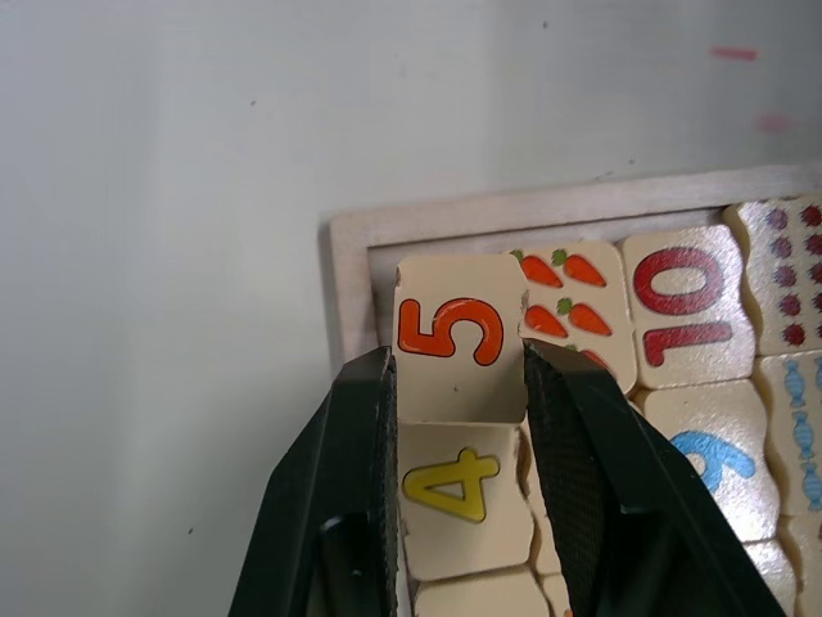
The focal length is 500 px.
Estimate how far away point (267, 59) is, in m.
0.119
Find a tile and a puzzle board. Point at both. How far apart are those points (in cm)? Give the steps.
Tile: at (695, 333), depth ≈ 11.4 cm
Puzzle board: at (686, 296), depth ≈ 11.4 cm
Difference across the image ≈ 0.9 cm
Depth difference = 11.4 - 11.4 = 0.0 cm
Total distance = sqrt(difference across the image^2 + depth difference^2) = sqrt(0.9^2 + 0.0^2) = 0.9 cm
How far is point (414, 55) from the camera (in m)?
0.121
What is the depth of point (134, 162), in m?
0.117
